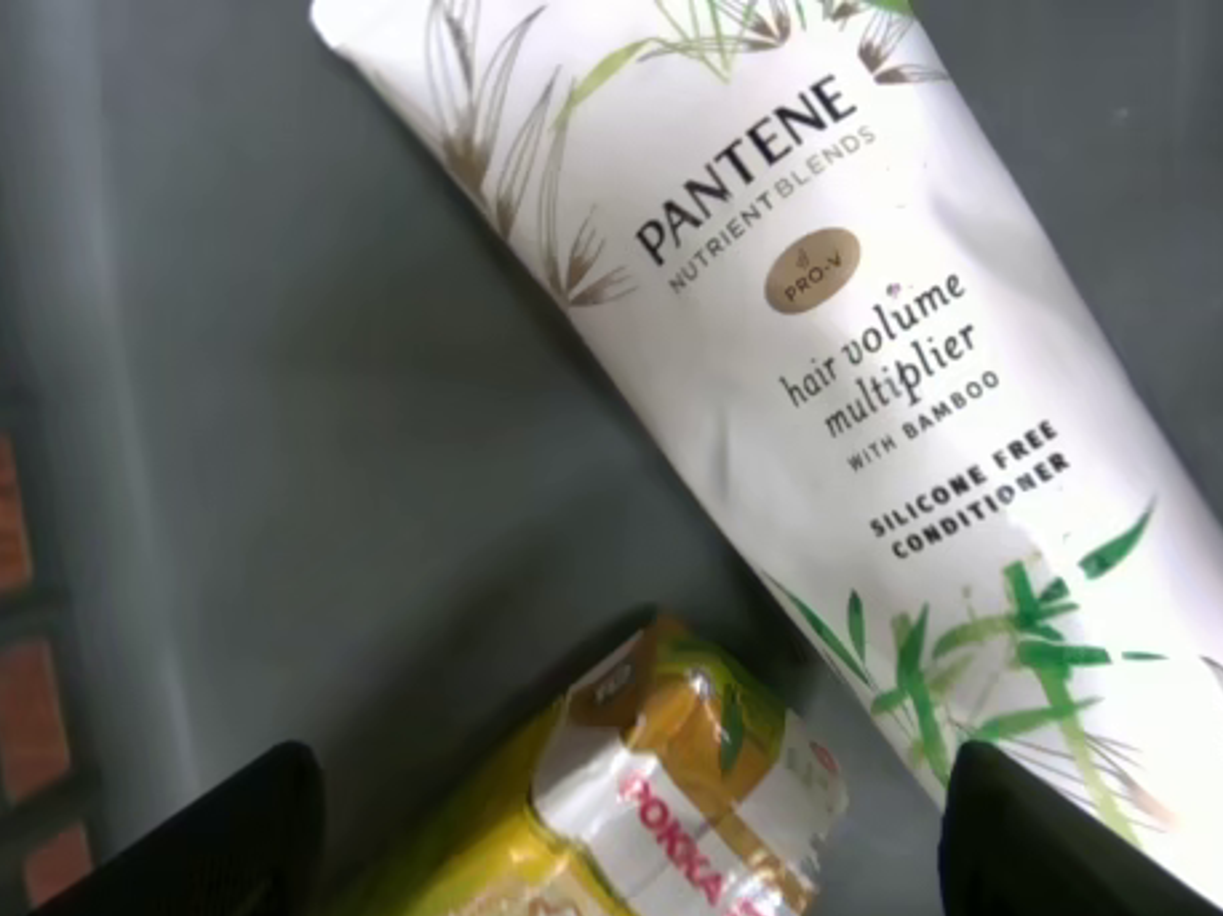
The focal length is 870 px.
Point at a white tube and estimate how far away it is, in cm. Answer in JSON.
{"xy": [724, 161], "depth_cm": 11.5}
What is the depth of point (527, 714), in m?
0.161
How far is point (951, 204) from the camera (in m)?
0.109
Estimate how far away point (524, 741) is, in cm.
15.0
